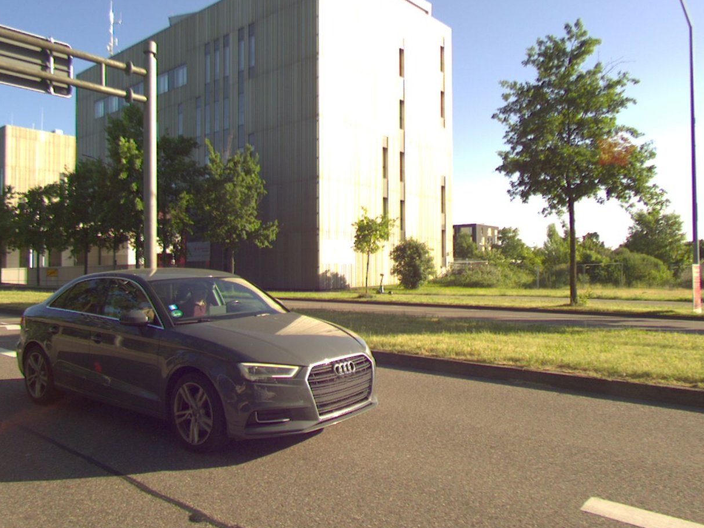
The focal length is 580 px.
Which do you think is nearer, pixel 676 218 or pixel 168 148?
pixel 168 148

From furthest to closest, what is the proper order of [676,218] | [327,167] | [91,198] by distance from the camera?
1. [676,218]
2. [91,198]
3. [327,167]

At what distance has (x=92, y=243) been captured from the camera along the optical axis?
150 ft

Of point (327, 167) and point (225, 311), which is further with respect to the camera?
point (327, 167)

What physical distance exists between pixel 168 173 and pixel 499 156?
24.6 meters

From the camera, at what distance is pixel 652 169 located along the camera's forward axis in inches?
758

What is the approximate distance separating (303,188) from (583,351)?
34.4m

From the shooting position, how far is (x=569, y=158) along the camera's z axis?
1964 cm

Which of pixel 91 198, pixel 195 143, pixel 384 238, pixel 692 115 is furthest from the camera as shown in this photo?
pixel 91 198

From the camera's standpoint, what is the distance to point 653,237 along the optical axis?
79.3 m

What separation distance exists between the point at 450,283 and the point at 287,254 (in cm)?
1317

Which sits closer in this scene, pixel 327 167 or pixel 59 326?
pixel 59 326

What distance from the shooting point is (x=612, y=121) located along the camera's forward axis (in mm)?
21894

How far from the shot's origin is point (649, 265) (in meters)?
47.4

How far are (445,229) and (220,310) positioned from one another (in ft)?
156

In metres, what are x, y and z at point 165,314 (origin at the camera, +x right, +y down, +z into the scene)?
(-1.87, 0.49, 5.75)

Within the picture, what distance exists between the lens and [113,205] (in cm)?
3850

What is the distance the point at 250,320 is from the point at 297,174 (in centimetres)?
3628

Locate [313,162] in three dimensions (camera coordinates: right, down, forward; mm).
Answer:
(-2679, -6954, 40408)

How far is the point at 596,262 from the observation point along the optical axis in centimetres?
4823

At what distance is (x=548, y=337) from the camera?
964 cm

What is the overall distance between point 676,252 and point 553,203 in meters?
66.8

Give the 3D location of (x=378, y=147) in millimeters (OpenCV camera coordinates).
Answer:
(2090, -8869, 45125)
